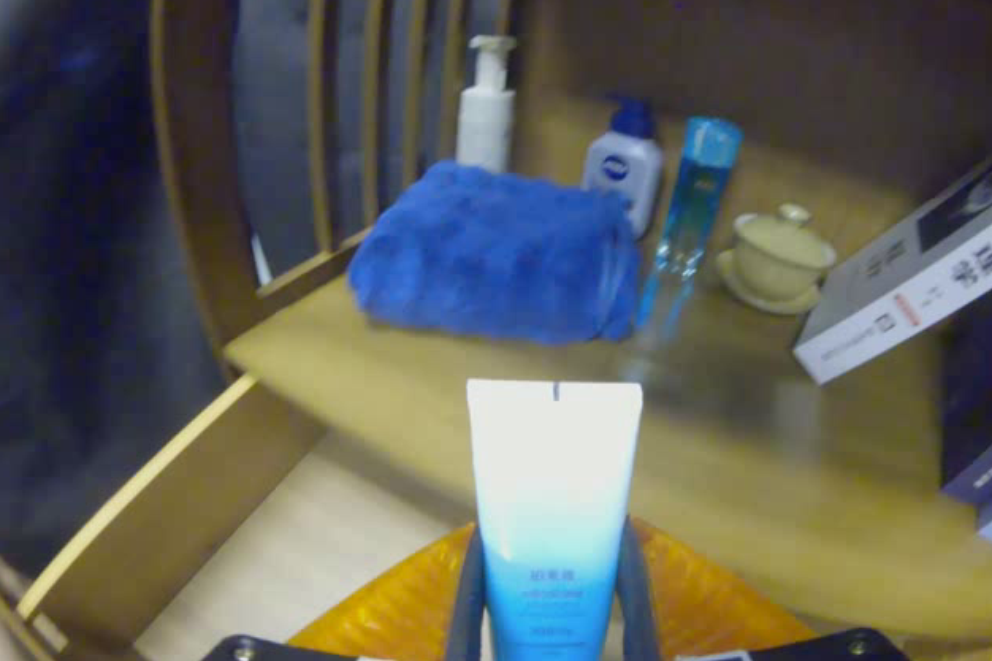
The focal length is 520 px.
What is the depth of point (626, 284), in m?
0.289
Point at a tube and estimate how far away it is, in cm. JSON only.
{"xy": [552, 428], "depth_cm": 11.3}
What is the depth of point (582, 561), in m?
0.116
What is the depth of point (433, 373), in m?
0.274
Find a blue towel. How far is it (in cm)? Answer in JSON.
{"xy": [496, 254], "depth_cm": 27.5}
